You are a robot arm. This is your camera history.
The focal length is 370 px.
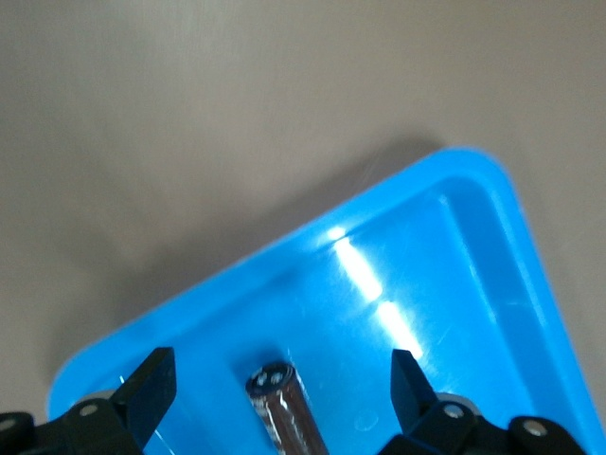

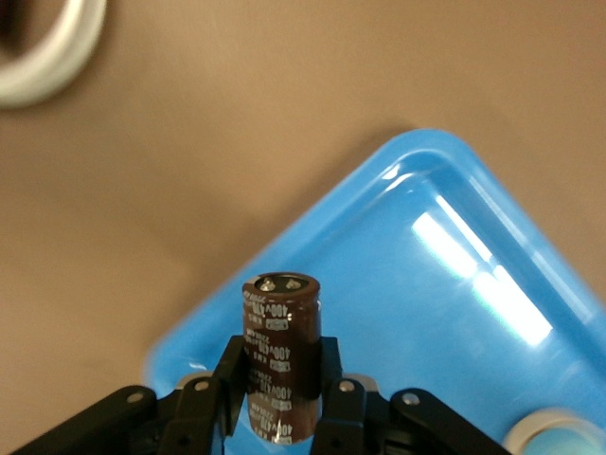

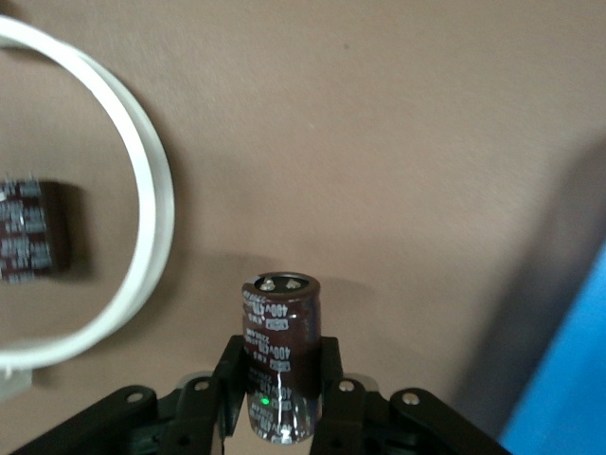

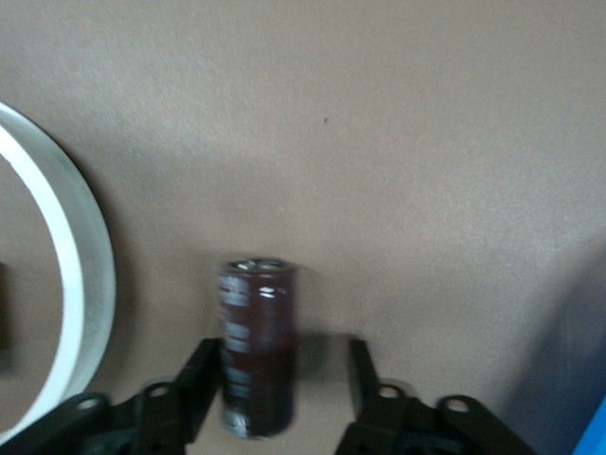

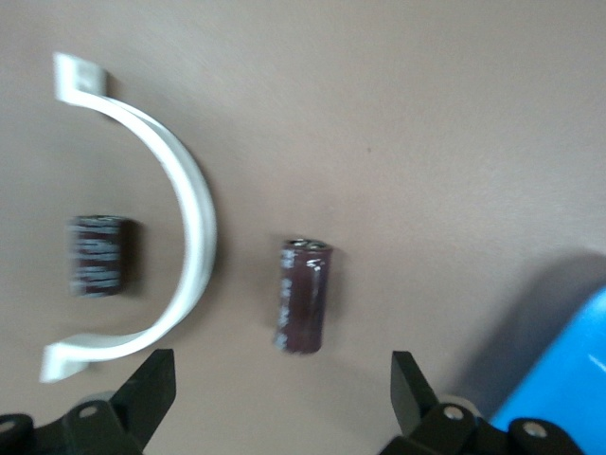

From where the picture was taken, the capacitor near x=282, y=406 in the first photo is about 19.0 cm away.
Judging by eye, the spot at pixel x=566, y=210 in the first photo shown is 24.4 cm from the camera.
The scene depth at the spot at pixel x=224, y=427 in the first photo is 21.4 cm.
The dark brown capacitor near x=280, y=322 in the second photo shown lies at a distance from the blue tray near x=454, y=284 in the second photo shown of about 17.2 cm.
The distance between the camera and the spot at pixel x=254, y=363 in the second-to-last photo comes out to 13.1 cm.
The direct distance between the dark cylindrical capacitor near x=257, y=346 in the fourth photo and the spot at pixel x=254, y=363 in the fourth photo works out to 0.7 cm.
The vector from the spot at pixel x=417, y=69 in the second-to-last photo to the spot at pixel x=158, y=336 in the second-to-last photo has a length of 15.4 cm.
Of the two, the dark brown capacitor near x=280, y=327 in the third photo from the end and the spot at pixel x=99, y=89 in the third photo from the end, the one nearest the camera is the dark brown capacitor near x=280, y=327 in the third photo from the end.
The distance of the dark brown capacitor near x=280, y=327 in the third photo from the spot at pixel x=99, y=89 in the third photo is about 12.5 cm.
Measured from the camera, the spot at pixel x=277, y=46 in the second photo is 24.1 cm away.
